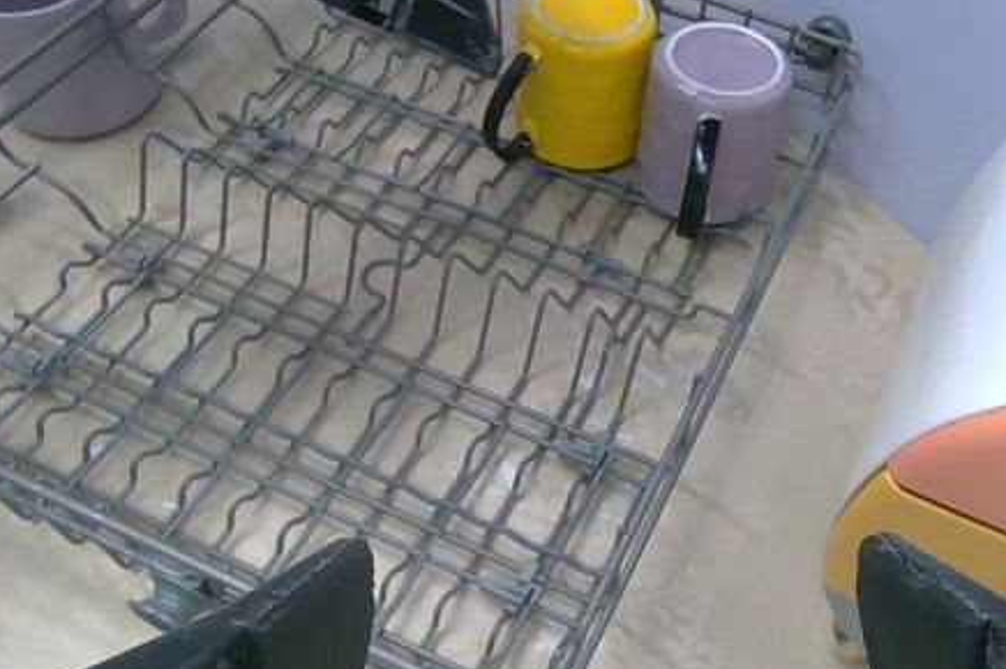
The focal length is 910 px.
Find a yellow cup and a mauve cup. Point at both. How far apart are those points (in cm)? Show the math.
Yellow cup: pixel (575, 74), depth ≈ 52.6 cm
Mauve cup: pixel (714, 125), depth ≈ 50.0 cm
Gap across the image ≈ 8.7 cm
Depth gap = 52.6 - 50.0 = 2.6 cm
Straight-line distance = √(gap across the image² + depth gap²) = √(8.7² + 2.6²) = 9.1 cm
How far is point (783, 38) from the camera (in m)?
0.594
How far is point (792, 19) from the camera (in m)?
0.581
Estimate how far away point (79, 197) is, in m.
0.556
